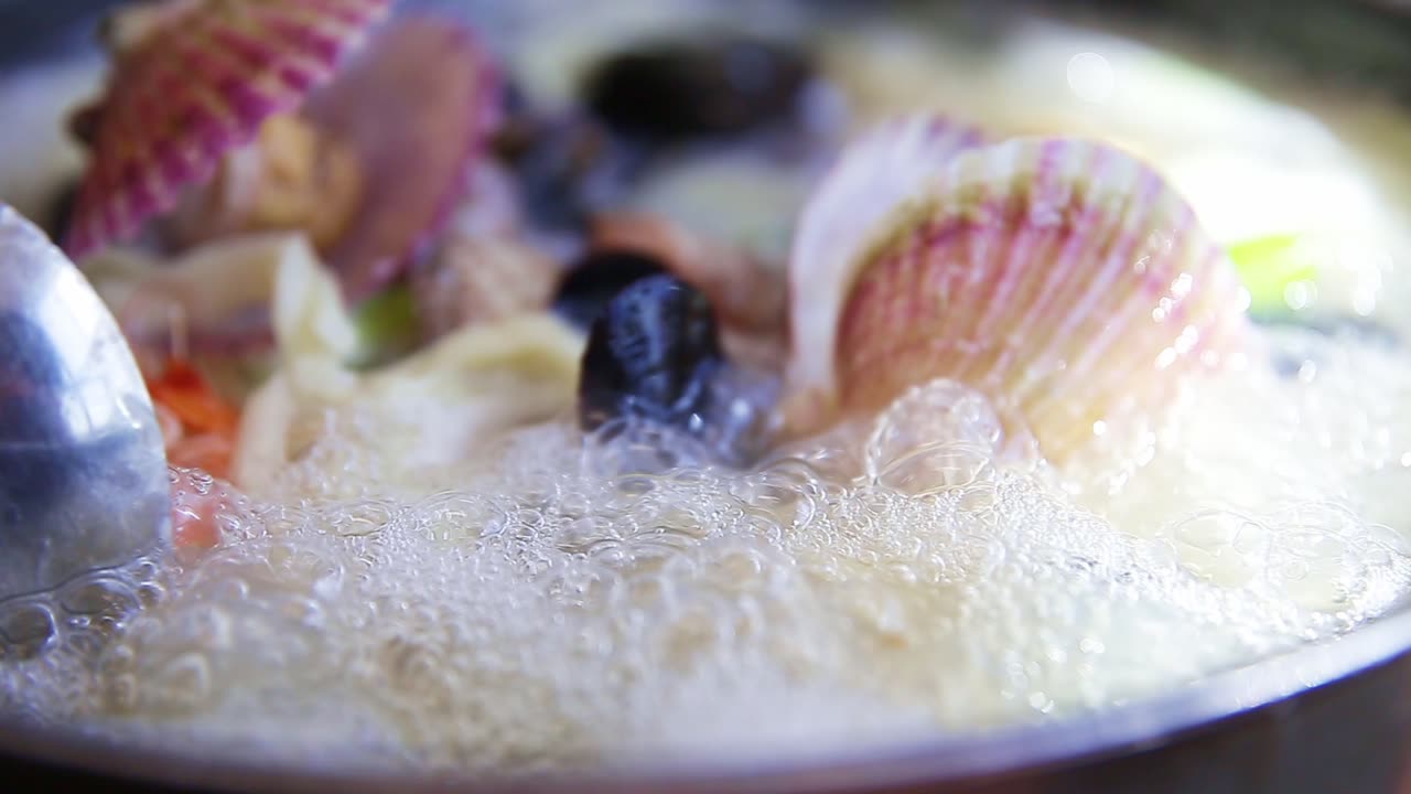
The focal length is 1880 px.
1. What distance separates the dark shell at (697, 88) from the scallop shell at (1023, 296)?
roughly 0.147 m
2. the dark shell at (697, 88) or the scallop shell at (1023, 296) nearer to camera
the scallop shell
3. I'd like the distance from the camera to the spot at (1003, 167).
roughly 0.254 m
4. Estimate the true distance between the spot at (1003, 167) and the spot at (1074, 419).
roughly 0.036 m
5. Which is the far one, the spot at (42, 46) or the spot at (1074, 419)?
the spot at (42, 46)
6. Give the depth of the spot at (241, 589) relative to the camera.
roughly 0.220 m
